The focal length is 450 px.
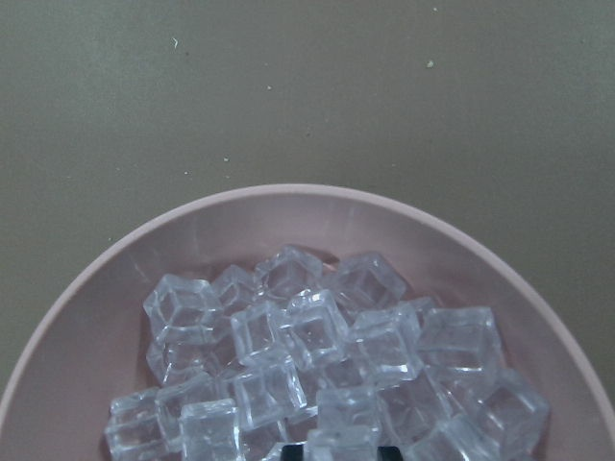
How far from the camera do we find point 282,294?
0.192 meters

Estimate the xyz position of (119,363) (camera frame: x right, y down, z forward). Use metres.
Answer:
(-0.081, 0.056, 0.192)

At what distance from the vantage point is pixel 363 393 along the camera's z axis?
0.560 feet

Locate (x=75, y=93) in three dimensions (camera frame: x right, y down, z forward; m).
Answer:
(-0.147, -0.088, 0.281)

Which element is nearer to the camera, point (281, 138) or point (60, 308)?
point (60, 308)

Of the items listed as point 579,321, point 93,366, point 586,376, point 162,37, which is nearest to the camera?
point 586,376

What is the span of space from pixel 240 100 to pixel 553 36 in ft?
0.583

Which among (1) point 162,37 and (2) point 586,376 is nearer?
(2) point 586,376

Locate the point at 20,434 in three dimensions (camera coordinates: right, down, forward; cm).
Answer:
(-10.1, 7.1, 15.5)

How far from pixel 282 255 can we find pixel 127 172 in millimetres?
129

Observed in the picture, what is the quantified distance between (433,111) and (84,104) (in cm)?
21.3

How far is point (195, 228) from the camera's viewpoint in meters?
0.162

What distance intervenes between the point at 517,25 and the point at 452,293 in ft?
0.555

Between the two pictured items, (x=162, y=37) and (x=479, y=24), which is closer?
(x=479, y=24)

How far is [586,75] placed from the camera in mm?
237

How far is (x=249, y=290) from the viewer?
19.5 centimetres

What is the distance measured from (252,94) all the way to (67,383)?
7.00 inches

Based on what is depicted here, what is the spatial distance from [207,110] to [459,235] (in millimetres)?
182

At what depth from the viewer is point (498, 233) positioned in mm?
230

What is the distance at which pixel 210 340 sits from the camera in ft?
0.619

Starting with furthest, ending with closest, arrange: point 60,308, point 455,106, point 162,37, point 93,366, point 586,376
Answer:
point 162,37, point 455,106, point 93,366, point 60,308, point 586,376

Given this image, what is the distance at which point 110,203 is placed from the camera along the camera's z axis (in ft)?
0.872

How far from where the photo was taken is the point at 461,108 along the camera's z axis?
0.244 metres
